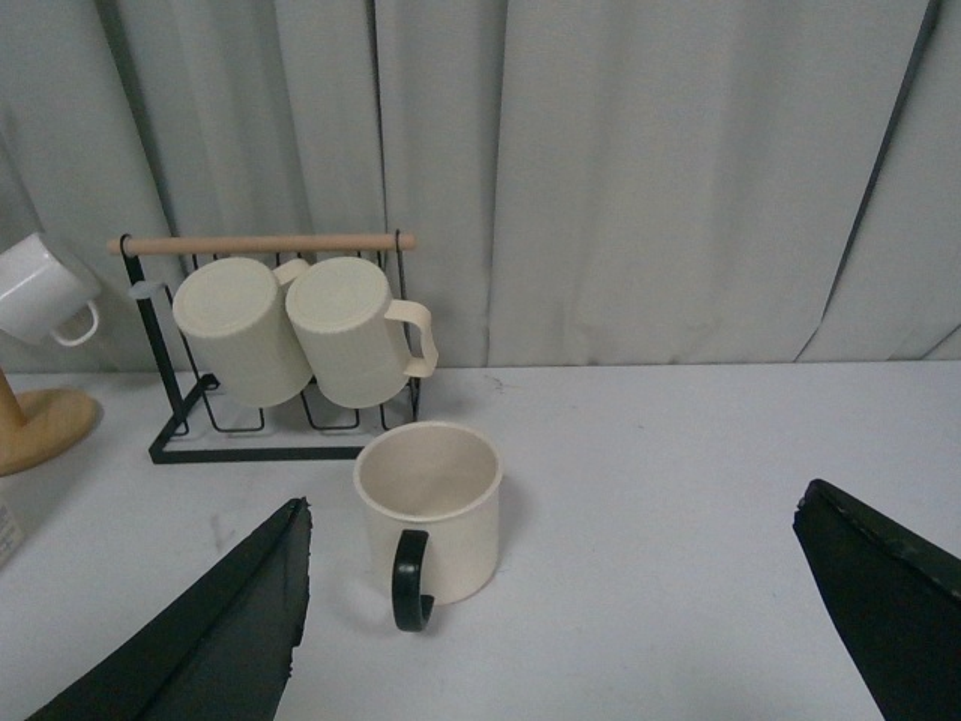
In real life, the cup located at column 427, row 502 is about 12 cm long.
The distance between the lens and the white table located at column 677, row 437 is 54 cm.
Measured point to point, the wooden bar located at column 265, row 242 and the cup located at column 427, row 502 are 24 cm apart.
